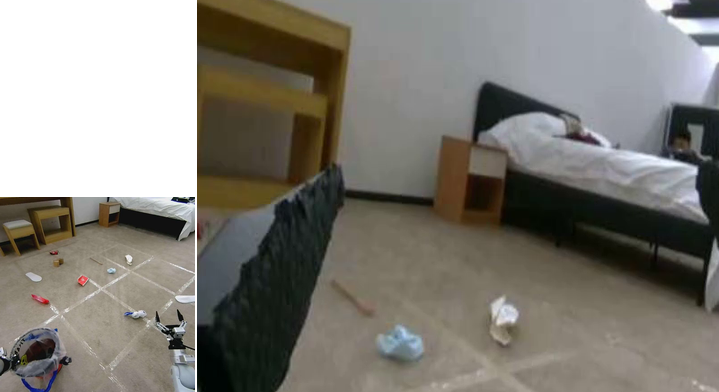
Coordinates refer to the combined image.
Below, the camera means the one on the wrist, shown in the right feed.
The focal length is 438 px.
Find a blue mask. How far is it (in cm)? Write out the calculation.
Location: (399, 345)
Edges: (378, 337), (424, 350)
Apparent span = sqrt((424 - 378)**2 + (350 - 337)**2) = 48 px
Physical span ~ 11.7 cm
Depth = focal length * physical span / apparent span = 438 * 11.7 / 48 = 106.8 cm
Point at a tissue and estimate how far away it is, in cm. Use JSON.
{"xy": [501, 318], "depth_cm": 133.7}
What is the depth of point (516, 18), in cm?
375.5
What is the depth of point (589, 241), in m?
3.420
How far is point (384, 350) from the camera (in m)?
1.071
